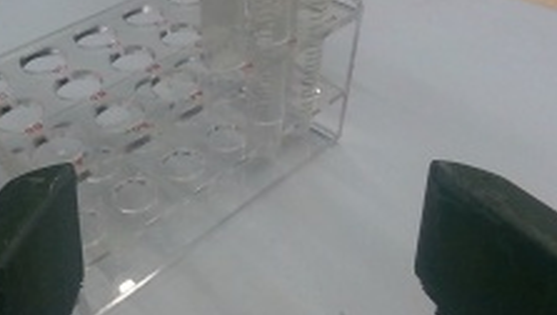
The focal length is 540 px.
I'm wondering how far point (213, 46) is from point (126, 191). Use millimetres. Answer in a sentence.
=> It's about 65mm.
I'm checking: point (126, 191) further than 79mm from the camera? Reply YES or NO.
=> YES
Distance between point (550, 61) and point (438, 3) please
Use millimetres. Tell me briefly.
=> About 88mm.
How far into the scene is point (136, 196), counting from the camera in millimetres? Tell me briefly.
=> Close to 189mm.
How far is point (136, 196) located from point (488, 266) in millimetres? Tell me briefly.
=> roughly 132mm
